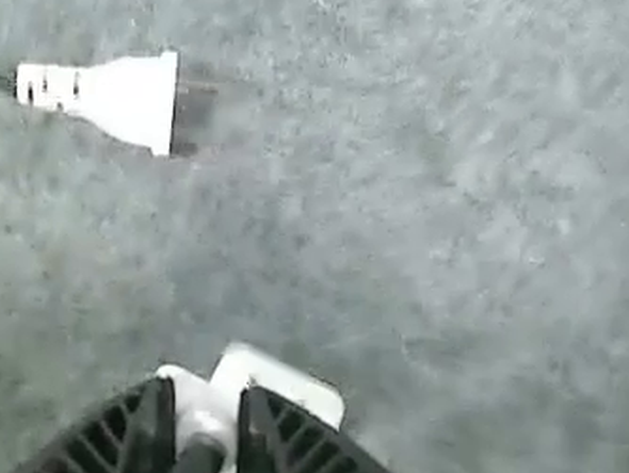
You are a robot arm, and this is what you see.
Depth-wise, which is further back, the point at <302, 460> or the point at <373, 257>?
point at <373, 257>
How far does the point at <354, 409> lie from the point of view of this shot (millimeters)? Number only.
214
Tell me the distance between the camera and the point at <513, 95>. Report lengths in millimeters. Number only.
233
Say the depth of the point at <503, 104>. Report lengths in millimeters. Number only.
233
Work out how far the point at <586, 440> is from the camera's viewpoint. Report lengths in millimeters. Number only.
216
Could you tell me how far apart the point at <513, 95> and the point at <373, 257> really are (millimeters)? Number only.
57
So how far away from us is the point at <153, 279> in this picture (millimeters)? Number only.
219
